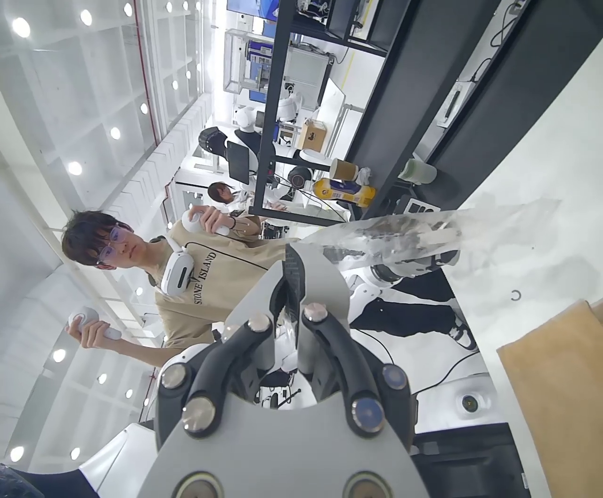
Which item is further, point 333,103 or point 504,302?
point 333,103

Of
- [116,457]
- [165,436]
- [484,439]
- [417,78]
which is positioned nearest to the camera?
[165,436]

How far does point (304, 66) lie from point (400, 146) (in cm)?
325.7

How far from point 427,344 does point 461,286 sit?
0.920 m

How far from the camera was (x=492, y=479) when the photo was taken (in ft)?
1.965

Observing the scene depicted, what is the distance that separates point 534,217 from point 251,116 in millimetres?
1359

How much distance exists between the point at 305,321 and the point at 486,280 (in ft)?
1.593

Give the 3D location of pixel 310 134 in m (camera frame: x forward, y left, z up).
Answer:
(1.517, -0.104, 0.803)

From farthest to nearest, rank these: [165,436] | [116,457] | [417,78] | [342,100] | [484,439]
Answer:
[342,100] > [484,439] > [417,78] > [116,457] > [165,436]

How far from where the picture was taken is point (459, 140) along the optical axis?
0.753 metres

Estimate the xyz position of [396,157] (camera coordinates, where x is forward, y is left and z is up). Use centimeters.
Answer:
(53.2, -24.3, 22.7)

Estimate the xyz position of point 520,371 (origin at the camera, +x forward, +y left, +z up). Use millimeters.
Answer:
(207, -219, -113)

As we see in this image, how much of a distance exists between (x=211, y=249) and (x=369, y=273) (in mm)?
563

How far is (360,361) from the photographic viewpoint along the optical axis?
7.2 centimetres

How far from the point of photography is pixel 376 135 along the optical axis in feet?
2.175

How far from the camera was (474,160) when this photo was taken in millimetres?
696

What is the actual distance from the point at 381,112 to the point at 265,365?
77.8 cm

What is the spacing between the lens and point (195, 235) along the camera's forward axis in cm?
79.9

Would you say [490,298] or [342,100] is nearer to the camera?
[490,298]

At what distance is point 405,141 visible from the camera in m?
0.503

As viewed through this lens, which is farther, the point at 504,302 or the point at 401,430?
the point at 504,302

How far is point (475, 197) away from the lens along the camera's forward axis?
449 millimetres

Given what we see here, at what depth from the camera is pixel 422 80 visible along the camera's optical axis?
0.471 meters
